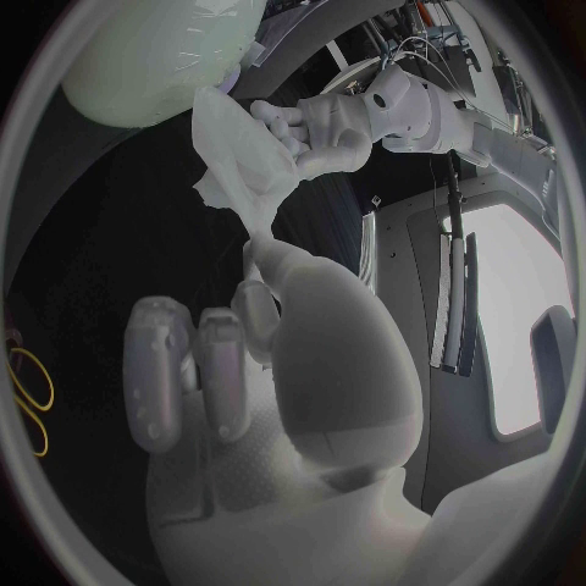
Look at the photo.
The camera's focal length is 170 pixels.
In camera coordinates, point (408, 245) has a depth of 2.07 m.
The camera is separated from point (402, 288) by 1.81 m.
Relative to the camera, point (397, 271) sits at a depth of 2.00 m.
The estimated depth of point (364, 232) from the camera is 2.86 m.
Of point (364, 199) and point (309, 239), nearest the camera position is point (309, 239).
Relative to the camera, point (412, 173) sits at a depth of 2.30 m.
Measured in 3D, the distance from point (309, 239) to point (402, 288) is 1.42 m.
